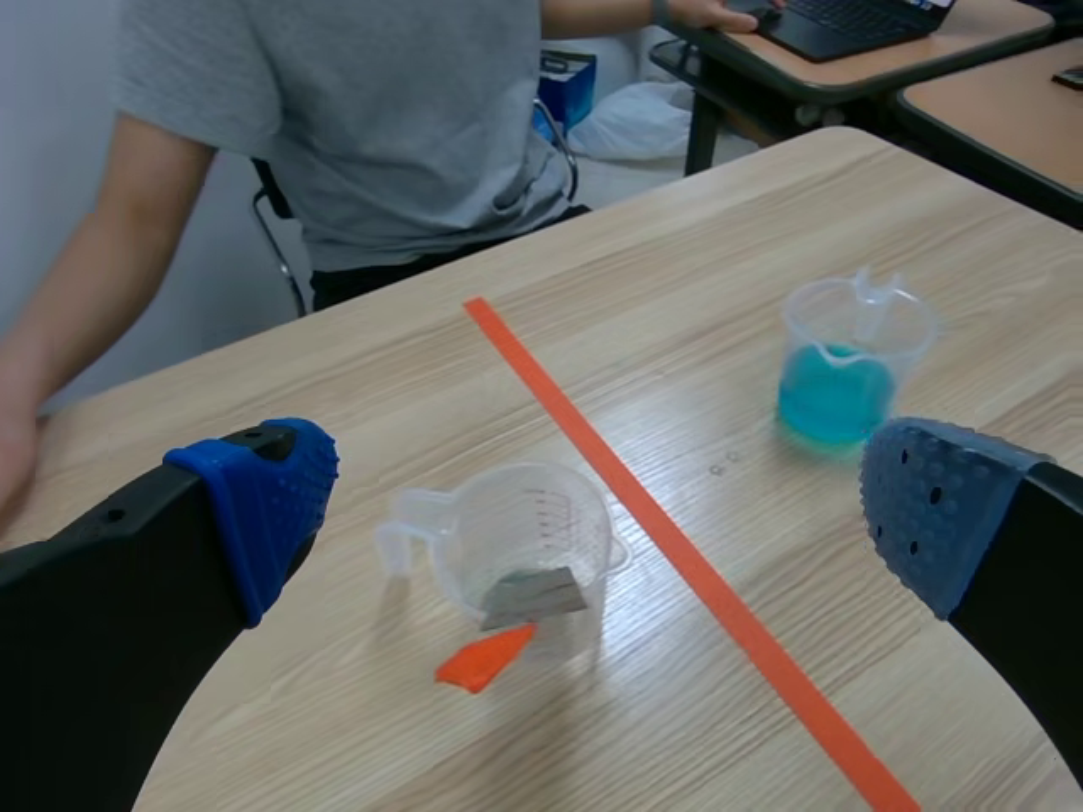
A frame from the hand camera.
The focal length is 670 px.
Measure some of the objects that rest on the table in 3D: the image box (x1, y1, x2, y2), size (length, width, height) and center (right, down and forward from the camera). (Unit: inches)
1. clear plastic measuring cup: [376, 462, 629, 656]; [5.1, 3.3, 3.4]; [-1.0, 3.7, 14.4] in

